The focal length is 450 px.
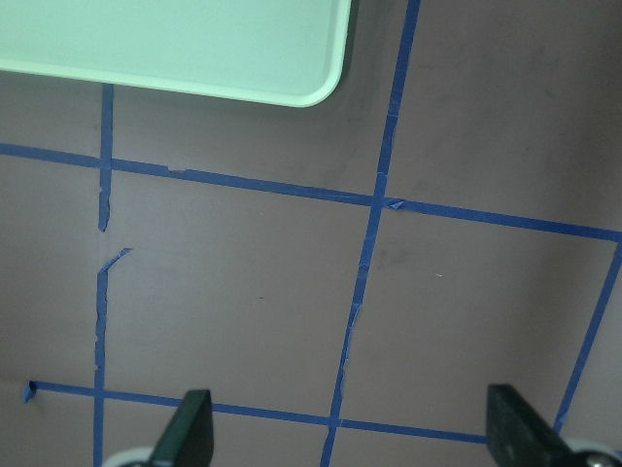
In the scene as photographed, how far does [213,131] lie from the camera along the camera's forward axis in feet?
1.272

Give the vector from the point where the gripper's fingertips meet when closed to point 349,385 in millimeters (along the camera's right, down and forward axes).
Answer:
(25, 95, 299)

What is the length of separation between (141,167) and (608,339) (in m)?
0.476

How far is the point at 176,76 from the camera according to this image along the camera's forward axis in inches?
14.70

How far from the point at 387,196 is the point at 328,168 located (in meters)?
0.059

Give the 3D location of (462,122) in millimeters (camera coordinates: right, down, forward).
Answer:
(128, -97, 387)

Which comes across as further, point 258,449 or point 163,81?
point 258,449

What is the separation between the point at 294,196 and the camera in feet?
1.326

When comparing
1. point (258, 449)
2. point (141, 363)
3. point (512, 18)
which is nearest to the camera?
point (512, 18)

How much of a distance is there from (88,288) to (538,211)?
0.424 m

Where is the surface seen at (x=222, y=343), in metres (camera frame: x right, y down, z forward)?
(-0.089, 0.107, 0.445)

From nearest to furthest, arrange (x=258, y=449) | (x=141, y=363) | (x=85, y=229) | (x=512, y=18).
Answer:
1. (x=512, y=18)
2. (x=85, y=229)
3. (x=141, y=363)
4. (x=258, y=449)

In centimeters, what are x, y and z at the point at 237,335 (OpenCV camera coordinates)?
(-7.3, 9.8, 44.2)

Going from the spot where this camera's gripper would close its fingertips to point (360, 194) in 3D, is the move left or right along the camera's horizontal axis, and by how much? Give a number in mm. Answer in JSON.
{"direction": "right", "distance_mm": 31}

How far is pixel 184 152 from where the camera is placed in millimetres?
392

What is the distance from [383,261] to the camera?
0.422 meters

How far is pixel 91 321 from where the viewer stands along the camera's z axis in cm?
43.7

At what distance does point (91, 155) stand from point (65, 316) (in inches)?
6.36

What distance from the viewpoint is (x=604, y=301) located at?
43.5cm

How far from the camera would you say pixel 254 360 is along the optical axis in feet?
1.477

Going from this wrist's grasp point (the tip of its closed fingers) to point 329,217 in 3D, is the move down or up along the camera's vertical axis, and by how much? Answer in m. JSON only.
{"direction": "up", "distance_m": 0.074}

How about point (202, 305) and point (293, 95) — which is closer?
point (293, 95)

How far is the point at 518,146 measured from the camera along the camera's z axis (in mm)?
393

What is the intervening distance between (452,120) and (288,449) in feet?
1.212

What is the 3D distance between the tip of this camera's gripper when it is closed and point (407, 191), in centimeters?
27.2

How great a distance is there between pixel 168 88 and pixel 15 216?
190 millimetres

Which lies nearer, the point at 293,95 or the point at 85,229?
the point at 293,95
